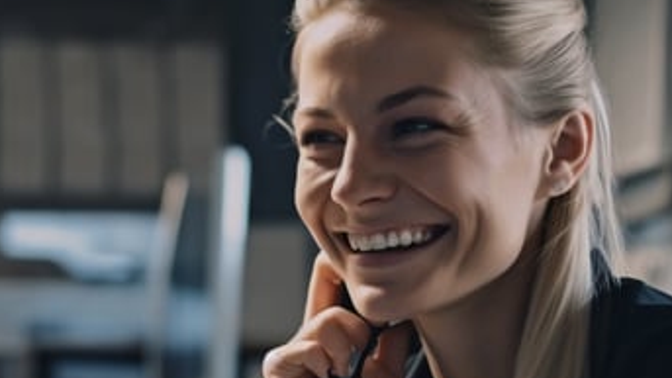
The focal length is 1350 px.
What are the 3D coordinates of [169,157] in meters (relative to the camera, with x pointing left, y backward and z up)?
(0.60, -4.88, 0.11)

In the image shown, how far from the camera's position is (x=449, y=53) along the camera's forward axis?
1.04m

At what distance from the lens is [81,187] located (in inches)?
191

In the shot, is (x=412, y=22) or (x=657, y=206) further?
(x=657, y=206)

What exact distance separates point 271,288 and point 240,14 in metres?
1.06

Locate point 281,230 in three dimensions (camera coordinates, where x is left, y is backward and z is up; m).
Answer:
(0.20, -4.81, -0.15)

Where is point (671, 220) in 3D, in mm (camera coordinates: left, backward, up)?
(-763, -3149, -73)

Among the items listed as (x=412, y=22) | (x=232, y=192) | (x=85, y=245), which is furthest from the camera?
(x=85, y=245)

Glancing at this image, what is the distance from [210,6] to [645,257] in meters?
2.31

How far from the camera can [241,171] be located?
8.00 ft

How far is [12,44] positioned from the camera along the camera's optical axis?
490 cm

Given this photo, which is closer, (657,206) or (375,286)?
(375,286)

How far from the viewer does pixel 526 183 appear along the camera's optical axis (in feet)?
3.57

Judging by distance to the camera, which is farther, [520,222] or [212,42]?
[212,42]

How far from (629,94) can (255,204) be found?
196 centimetres

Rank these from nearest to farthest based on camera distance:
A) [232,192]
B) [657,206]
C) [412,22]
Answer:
[412,22], [232,192], [657,206]

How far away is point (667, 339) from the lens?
3.32 feet

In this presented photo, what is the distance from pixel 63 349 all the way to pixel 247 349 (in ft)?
2.08

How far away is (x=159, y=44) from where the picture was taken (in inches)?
196

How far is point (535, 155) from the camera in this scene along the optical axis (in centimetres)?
110

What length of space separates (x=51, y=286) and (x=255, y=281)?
74cm

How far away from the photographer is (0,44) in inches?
193

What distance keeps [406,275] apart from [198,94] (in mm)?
3951
